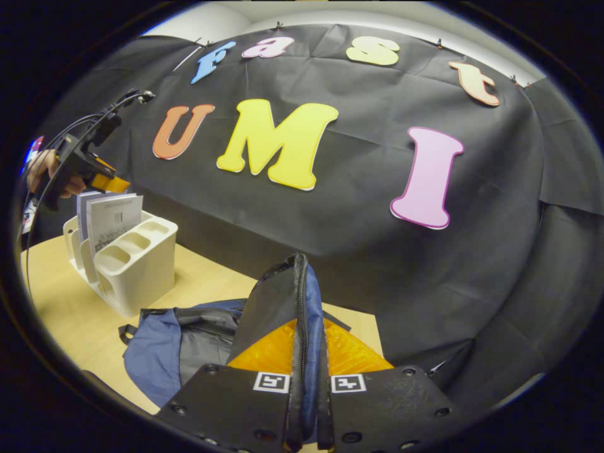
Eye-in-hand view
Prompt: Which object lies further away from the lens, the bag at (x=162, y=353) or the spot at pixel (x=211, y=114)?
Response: The spot at pixel (x=211, y=114).

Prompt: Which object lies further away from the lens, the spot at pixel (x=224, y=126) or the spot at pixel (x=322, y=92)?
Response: The spot at pixel (x=224, y=126).

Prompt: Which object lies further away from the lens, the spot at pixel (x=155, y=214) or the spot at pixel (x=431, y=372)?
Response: The spot at pixel (x=155, y=214).

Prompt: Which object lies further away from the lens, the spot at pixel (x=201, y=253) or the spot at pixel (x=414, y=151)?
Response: The spot at pixel (x=201, y=253).

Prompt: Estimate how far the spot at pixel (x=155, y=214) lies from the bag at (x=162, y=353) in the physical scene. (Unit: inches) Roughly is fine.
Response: 28 inches.

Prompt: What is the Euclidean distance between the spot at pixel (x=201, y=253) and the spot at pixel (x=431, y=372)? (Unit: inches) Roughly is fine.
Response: 41 inches.

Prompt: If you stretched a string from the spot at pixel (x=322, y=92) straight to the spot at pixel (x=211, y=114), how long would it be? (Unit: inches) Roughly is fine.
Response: 16 inches.

